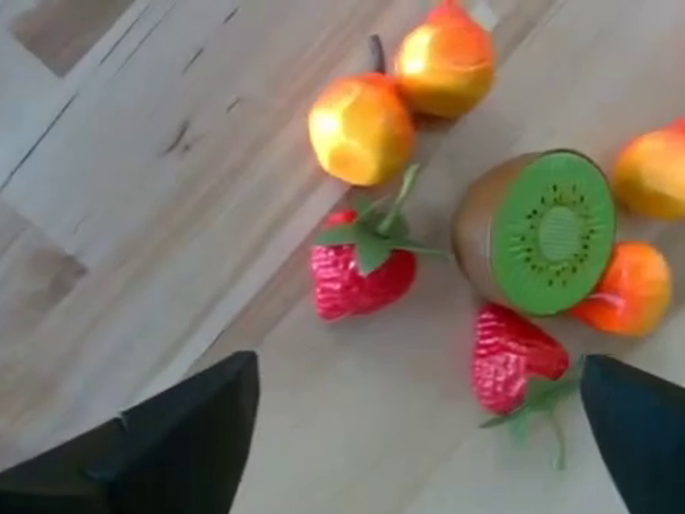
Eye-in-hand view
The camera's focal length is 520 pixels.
<question>If the end effector wanted to touch the halved green kiwi near (539, 233), how should it shift along each of its own axes? Write numbers in words.</question>
<answer>Thirty-seven millimetres right, twenty-one millimetres up, forty-four millimetres forward</answer>
